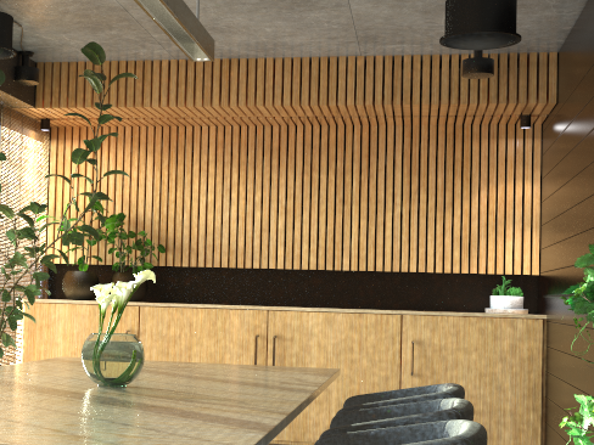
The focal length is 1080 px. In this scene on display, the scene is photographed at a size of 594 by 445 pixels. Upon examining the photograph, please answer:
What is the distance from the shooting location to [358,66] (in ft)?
31.5

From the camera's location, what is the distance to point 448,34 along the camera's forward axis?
23.3 feet

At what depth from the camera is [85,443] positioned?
303cm

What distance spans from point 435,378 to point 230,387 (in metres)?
5.06

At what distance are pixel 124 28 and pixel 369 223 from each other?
3.28 meters

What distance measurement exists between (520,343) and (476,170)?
1754mm

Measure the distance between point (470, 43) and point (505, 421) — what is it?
3987mm

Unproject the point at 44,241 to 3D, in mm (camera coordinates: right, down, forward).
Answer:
(-2598, 192, 10928)

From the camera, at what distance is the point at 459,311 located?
415 inches

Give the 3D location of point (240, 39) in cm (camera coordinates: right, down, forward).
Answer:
(-47, -152, 902)

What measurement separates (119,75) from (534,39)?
3354mm

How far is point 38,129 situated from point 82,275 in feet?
5.14

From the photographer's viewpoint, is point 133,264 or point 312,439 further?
point 133,264

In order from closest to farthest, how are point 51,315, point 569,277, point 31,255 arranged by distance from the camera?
point 569,277, point 31,255, point 51,315

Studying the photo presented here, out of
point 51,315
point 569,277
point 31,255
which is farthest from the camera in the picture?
point 51,315

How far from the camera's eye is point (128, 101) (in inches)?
387

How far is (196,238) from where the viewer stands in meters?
10.8

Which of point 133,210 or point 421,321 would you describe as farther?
point 133,210

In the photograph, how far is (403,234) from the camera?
1060 centimetres

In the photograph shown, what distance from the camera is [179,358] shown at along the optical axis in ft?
33.2

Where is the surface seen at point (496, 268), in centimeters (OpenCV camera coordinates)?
(190, 44, 1068)

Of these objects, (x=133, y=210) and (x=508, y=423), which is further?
(x=133, y=210)

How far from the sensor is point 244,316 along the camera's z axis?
33.1 feet
